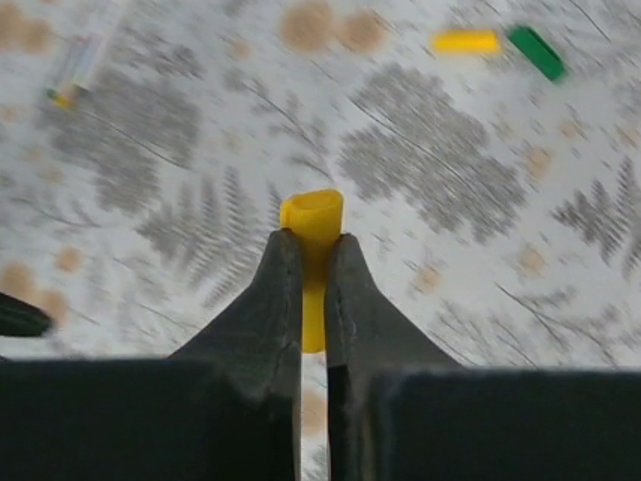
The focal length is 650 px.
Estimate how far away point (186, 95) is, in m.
0.475
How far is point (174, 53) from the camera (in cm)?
48.3
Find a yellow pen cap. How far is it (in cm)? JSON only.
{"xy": [312, 215], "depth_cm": 13.6}
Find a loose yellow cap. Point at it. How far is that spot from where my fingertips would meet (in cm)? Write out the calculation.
Where the fingertips would meet: at (318, 245), depth ≈ 14.9 cm
Loose yellow cap: at (465, 39), depth ≈ 40.1 cm
Forward = object depth - fingertip depth = 40.1 - 14.9 = 25.2 cm
Right of the fingertips ≈ 8.9 cm
Down from the fingertips ≈ -9.8 cm
Straight-line distance = sqrt(forward^2 + right^2 + down^2) = sqrt(25.2^2 + 8.9^2 + (-9.8)^2) = 28.5 cm
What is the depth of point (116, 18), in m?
0.497
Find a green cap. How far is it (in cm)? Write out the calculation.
Location: (538, 53)
Edges: (513, 27), (563, 75)
Size in pixels = sqrt((563 - 513)^2 + (75 - 27)^2) = 69 px
True size ≈ 4.1 cm
Depth = focal length * true size / size in pixels = 650 * 4.1 / 69 = 38.6 cm
